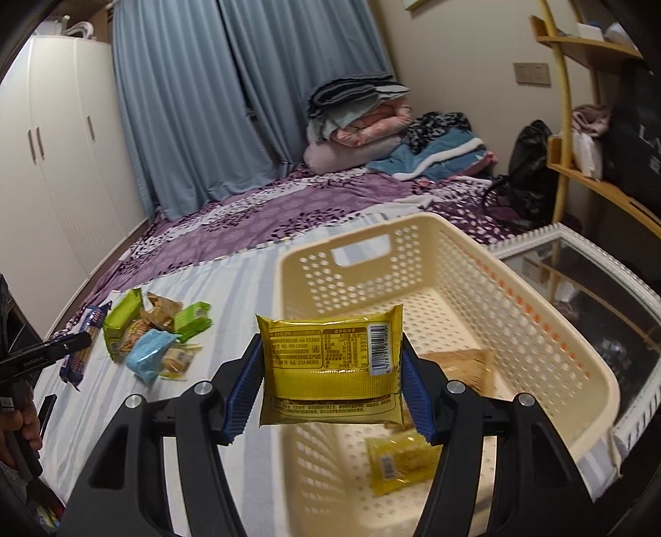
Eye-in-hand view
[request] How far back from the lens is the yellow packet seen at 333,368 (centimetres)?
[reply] 9.9 cm
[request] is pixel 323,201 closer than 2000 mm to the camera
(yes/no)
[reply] yes
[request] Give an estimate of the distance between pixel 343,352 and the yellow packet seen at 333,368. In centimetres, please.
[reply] 0.8 cm
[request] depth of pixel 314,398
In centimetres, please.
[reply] 9.6 cm
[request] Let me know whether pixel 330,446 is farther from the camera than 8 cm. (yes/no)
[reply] yes
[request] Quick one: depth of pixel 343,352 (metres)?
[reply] 0.101 m
